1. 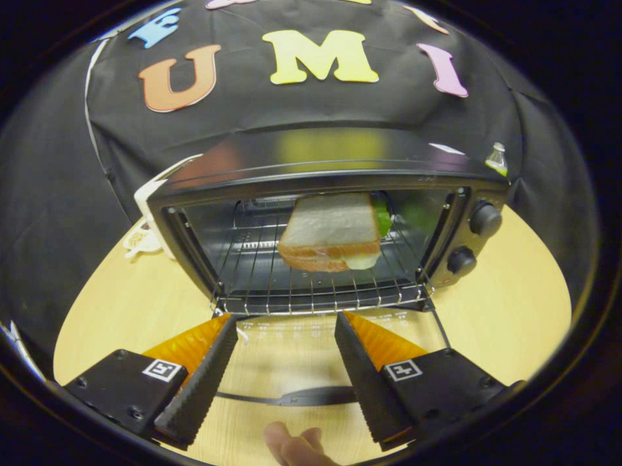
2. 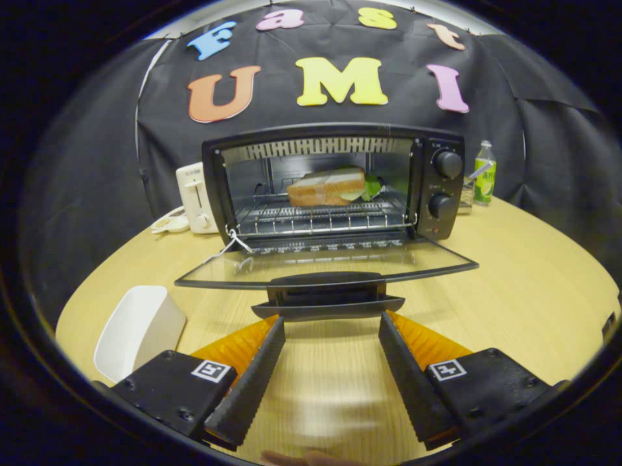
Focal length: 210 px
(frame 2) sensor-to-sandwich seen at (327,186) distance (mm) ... 260
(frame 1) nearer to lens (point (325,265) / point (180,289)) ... point (325,265)
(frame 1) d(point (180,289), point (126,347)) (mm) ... 150
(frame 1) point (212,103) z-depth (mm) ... 530
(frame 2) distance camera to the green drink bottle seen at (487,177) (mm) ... 388
